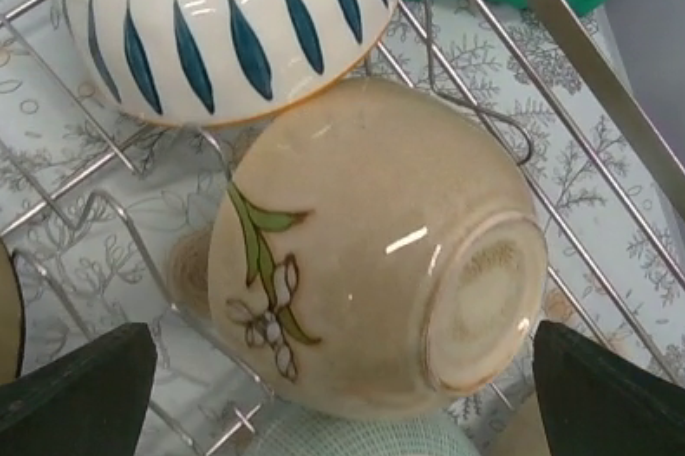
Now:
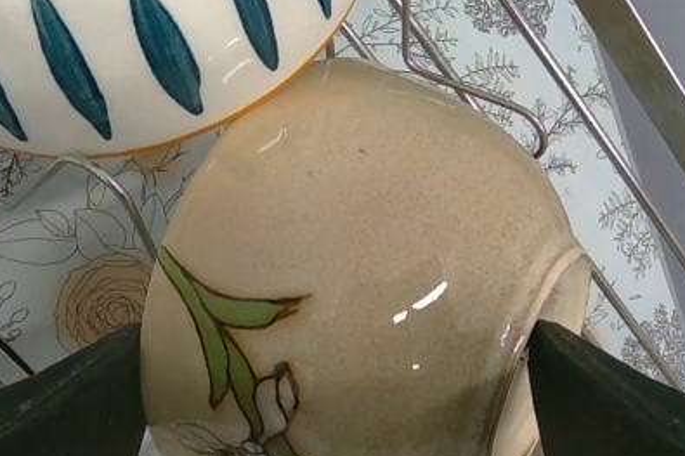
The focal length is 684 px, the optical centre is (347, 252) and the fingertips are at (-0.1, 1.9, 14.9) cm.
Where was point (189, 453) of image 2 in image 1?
[233, 325]
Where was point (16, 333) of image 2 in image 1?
[138, 278]
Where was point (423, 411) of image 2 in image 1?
[378, 298]
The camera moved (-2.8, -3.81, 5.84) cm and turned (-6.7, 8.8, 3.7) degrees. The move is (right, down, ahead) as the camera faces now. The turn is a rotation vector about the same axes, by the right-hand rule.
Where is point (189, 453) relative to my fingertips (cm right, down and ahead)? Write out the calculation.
Match in image 1: (233, 325)
Lens distortion: small
With the camera's turn undone = (233, 325) rotated by (6.7, -8.8, -3.7) degrees = (125, 257)
Shift in y = 257 - 453 = -196 px
Pixels from centre = 257 - 252 = 5 px
Depth = (focal length * move down - pixels from centre * move ahead) / shift = (684 * (-3.81) - 5 * 5.84) / (-196) = (-2606.04 - 29.2) / (-196) = -2635.24 / (-196) = 13.4 cm
Right of the camera = (x - centre x) * depth / focal length = (189 - 347) * 13.4 / 684 = -3.1 cm
Down from the camera = (y - centre y) * depth / focal length = (453 - 252) * 13.4 / 684 = 3.9 cm
From the fingertips = (right, down, depth) - fingertips = (-3.1, 3.9, 13.4) - (-0.1, 1.9, 14.9) = (-3.0, 2.0, -1.5) cm
Between the fingers? maybe
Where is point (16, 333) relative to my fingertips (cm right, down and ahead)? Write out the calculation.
Match in image 1: (138, 278)
Lens distortion: small
With the camera's turn undone = (138, 278) rotated by (6.7, -8.8, -3.7) degrees = (16, 215)
Shift in y = 215 - 333 = -118 px
Pixels from centre = 215 - 252 = -37 px
Depth = (focal length * move down - pixels from centre * move ahead) / shift = (684 * (-3.81) - (-37) * 5.84) / (-118) = (-2606.04 - (-216.08)) / (-118) = -2389.96 / (-118) = 20.3 cm
Right of the camera = (x - centre x) * depth / focal length = (16 - 347) * 20.3 / 684 = -9.8 cm
Down from the camera = (y - centre y) * depth / focal length = (333 - 252) * 20.3 / 684 = 2.4 cm
From the fingertips = (right, down, depth) - fingertips = (-9.8, 2.4, 20.3) - (-0.1, 1.9, 14.9) = (-9.7, 0.5, 5.4) cm
Between the fingers? no
